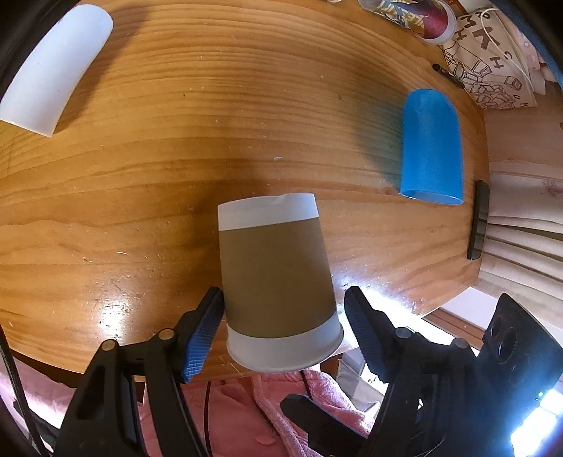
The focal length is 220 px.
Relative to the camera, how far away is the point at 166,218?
121 mm

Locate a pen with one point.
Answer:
[447,75]

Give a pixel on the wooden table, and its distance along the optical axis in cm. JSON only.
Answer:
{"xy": [175, 148], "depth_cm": 11.4}

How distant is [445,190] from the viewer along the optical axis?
12.8 centimetres

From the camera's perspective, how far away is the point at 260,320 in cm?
9.1

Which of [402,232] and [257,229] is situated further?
[402,232]

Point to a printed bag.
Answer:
(489, 56)

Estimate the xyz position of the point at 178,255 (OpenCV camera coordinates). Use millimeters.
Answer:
(-66, 13, 127)

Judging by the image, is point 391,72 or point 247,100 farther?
point 391,72

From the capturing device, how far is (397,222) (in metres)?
0.191

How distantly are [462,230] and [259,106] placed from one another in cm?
34.4

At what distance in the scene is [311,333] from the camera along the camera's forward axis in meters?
0.091

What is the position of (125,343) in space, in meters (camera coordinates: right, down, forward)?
(-0.122, 0.085, 0.120)

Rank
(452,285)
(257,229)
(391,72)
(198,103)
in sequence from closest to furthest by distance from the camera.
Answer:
(257,229), (198,103), (391,72), (452,285)

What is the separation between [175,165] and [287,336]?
4.51 inches

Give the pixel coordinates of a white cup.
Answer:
(52,66)

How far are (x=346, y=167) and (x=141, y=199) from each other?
0.487 feet

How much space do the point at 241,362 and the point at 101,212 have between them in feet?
0.410

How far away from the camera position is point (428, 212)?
0.211 m

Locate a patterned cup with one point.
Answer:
(422, 17)

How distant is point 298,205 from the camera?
0.095 m

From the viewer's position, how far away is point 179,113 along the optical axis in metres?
0.110
